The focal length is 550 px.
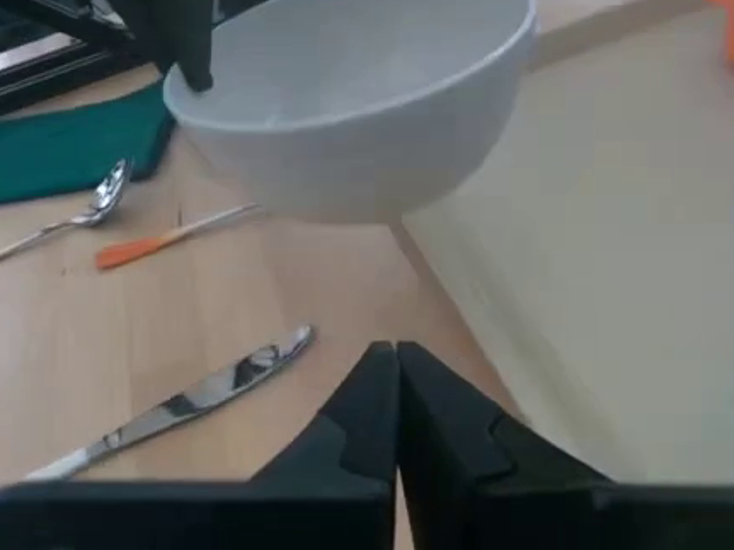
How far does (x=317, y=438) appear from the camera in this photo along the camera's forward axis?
6.7 centimetres

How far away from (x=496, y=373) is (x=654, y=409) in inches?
2.71

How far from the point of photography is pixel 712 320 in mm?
265

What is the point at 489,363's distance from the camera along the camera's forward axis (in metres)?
0.273

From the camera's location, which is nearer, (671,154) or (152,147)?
(671,154)

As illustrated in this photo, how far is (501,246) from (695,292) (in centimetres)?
9.9

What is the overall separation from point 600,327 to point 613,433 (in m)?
0.055

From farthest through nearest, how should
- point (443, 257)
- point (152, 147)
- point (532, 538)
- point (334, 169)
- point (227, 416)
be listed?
point (152, 147) > point (443, 257) > point (227, 416) > point (334, 169) > point (532, 538)

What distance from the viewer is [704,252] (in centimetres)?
29.1

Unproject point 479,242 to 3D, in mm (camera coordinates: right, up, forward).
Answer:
(65, 19, 324)

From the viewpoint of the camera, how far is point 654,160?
342 mm

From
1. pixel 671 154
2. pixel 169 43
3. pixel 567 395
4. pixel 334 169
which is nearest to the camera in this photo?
pixel 334 169

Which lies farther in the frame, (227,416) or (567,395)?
(227,416)

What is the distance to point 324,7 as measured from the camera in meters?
0.270

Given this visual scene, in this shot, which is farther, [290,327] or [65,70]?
[65,70]

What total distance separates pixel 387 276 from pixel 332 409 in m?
0.248

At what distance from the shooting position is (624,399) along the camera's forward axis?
0.248 metres

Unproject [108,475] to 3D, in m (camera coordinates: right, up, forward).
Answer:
(-0.130, -0.101, 0.269)

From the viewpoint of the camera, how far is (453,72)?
0.256 metres

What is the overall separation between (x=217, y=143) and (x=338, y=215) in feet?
0.165

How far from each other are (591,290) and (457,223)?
0.088m

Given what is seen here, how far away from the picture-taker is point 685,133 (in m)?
0.352

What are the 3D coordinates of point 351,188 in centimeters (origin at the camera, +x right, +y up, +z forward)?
(-0.6, 3.0, 19.3)
